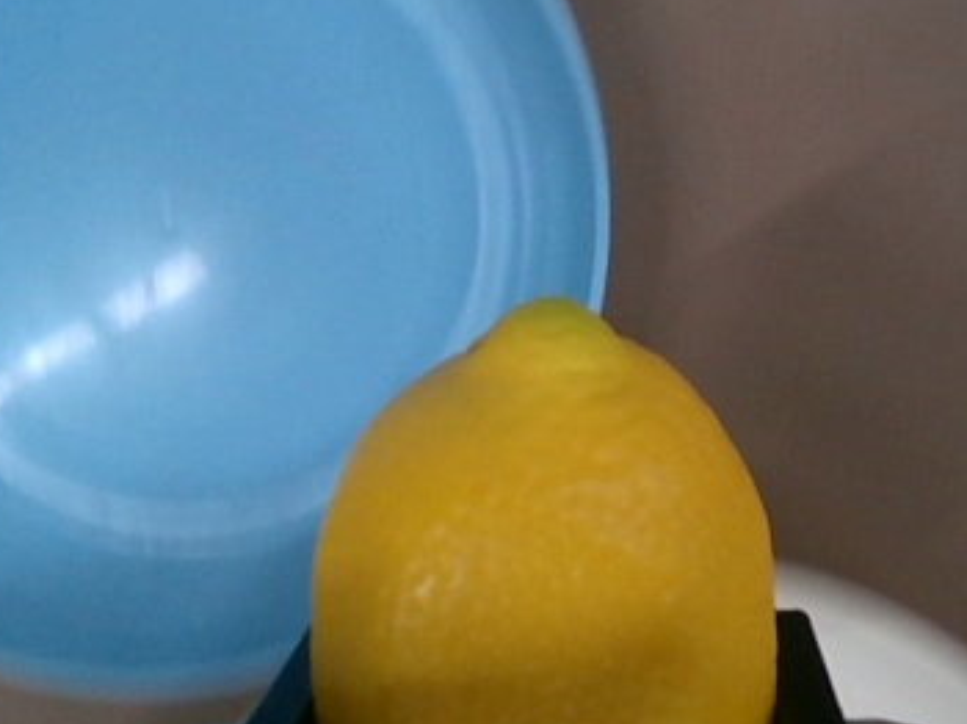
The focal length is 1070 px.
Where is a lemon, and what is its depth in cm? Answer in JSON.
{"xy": [545, 636], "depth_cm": 11.1}
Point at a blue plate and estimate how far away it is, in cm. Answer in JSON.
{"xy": [169, 100], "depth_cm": 22.8}
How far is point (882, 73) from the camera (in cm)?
23.9
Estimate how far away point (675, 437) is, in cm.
12.5
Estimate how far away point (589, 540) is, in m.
0.113
